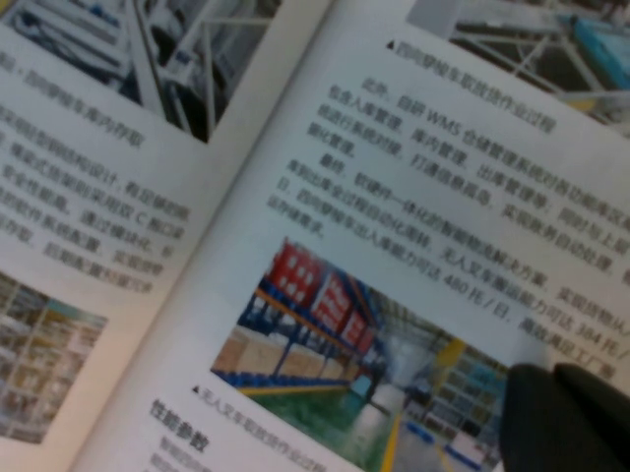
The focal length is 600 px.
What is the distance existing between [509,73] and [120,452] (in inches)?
4.87

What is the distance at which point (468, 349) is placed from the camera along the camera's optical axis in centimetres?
12.6

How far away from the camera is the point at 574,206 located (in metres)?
0.12

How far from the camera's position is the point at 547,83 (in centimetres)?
12.5

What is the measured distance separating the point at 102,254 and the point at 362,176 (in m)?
0.06

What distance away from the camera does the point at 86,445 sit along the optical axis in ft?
0.47

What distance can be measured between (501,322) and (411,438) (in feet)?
0.10

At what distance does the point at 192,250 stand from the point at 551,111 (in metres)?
0.08

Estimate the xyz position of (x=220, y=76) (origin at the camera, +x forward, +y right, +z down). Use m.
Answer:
(0.127, -0.020, -0.037)

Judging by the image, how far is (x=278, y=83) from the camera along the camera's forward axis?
0.13m

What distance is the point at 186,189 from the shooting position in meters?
0.13

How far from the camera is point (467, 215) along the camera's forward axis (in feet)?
0.42

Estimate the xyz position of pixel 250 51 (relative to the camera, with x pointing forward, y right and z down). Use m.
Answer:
(0.128, -0.013, -0.042)

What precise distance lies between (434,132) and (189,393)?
3.24 inches

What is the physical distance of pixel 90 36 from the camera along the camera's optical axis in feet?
0.40

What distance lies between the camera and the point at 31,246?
4.81 inches

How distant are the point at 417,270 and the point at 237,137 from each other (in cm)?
5.0

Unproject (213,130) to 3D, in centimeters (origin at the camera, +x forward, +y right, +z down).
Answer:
(12.9, -2.2, -2.6)
